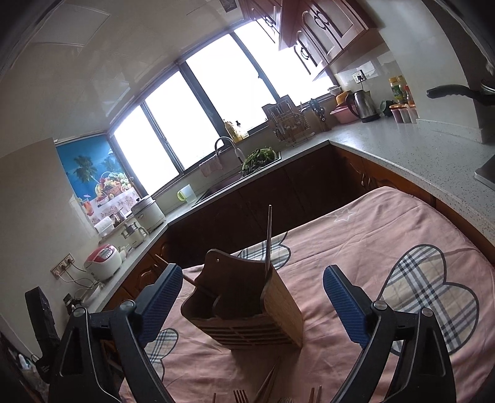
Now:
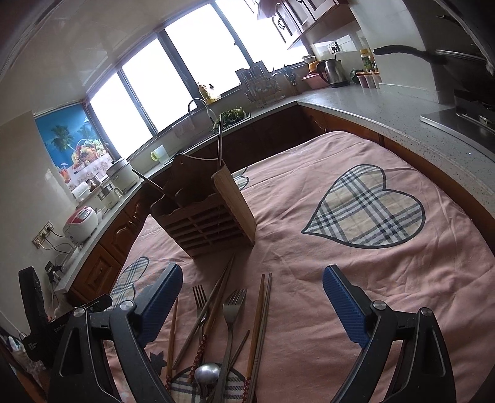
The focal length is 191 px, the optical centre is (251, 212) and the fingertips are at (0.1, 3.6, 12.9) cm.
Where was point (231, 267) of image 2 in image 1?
[276, 373]
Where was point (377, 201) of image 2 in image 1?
[438, 302]
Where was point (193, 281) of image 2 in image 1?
[233, 379]
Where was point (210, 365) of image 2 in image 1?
out of view
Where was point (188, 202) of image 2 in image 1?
[229, 315]
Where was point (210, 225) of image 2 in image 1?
[254, 335]
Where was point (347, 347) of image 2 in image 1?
out of view
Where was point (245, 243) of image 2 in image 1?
[292, 348]
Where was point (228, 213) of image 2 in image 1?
[278, 329]
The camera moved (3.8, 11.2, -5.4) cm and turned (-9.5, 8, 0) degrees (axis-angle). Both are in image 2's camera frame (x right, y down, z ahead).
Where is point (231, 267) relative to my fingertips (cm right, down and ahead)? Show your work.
Match in image 1: (276, 373)
Lens distortion: too large to triangulate
Estimated depth: about 30.5 cm
Right of the camera: about -3.4 cm
Down from the camera: about 9.0 cm
From the fingertips = (right, down, depth) - fingertips = (-3.4, 9.0, 30.5) - (0.1, 3.6, 12.9) = (-3.5, 5.4, 17.6) cm
Between the fingers? no
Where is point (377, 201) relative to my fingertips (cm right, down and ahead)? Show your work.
Match in image 1: (438, 302)
Lens distortion: too large to triangulate
Estimated depth: about 25.0 cm
Right of the camera: about 19.6 cm
Down from the camera: about -1.6 cm
From the fingertips = (right, down, depth) - fingertips = (19.6, -1.6, 25.0) - (0.1, 3.6, 12.9) = (19.5, -5.2, 12.1) cm
Between the fingers? no
